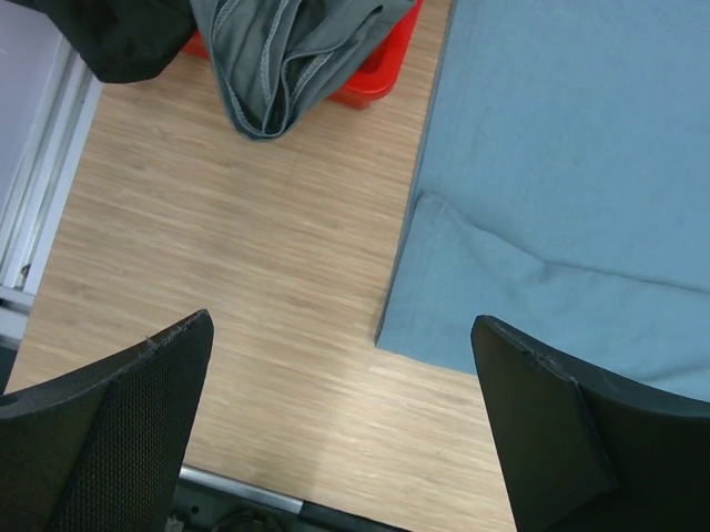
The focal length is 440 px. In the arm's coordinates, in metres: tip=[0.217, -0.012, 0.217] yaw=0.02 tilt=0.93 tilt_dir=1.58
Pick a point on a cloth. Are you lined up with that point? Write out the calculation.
Cloth: at (282, 54)
Spot straight below the gripper: (346, 304)
Gap right in the picture ≈ -0.038 m
Gap up in the picture ≈ 0.149 m
Picture right, in the arm's axes = (cos(yaw), sin(yaw)) = (cos(0.02), sin(0.02)) = (1.000, 0.020)
Picture up, in the arm's axes = (-sin(yaw), cos(yaw)) = (-0.020, 1.000)
Move = gap right * picture right + gap up * picture up = -0.038 * (1.000, 0.020) + 0.149 * (-0.020, 1.000) = (-0.041, 0.148) m
Target = tip + move = (0.217, -0.012) + (-0.041, 0.148) = (0.176, 0.136) m
Distance to move = sqrt((-0.041)^2 + 0.148^2) = 0.154 m
Lined up (within 0.02 m)? 0.154 >= 0.02, so no
